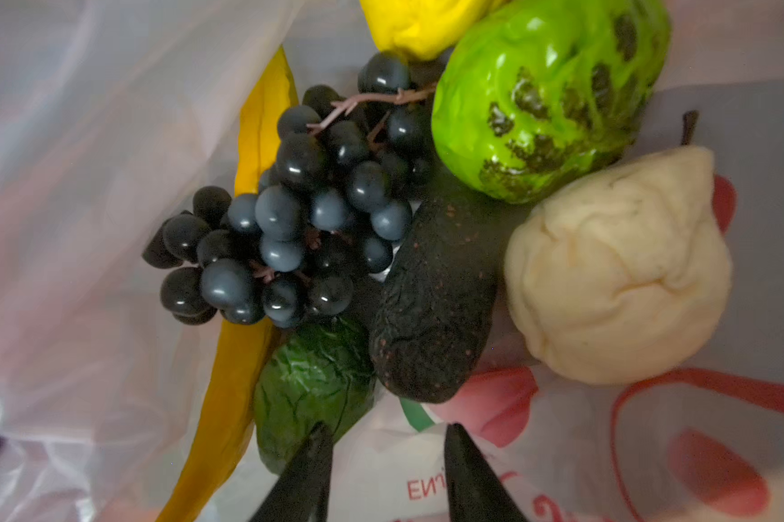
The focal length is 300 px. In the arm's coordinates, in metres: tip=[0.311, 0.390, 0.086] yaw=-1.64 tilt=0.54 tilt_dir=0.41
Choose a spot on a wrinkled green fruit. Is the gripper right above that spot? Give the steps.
Wrinkled green fruit: at (544, 93)
Going straight down, the gripper lands at: (403, 399)
Offset right in the picture ≈ 0.046 m
Offset up in the picture ≈ 0.095 m
Picture right, in the arm's axes = (cos(yaw), sin(yaw)) = (cos(-1.64), sin(-1.64)) = (-0.069, -0.998)
Picture up, in the arm's axes = (-sin(yaw), cos(yaw)) = (0.998, -0.069)
Move = offset right · picture right + offset up · picture up = 0.046 · (-0.069, -0.998) + 0.095 · (0.998, -0.069) = (0.092, -0.052) m
Goal = tip + move = (0.311, 0.390) + (0.092, -0.052) = (0.403, 0.338) m
Distance to move = √(0.092² + (-0.052)²) = 0.106 m
Lined up (within 0.02 m)? 0.106 ≥ 0.02, so no
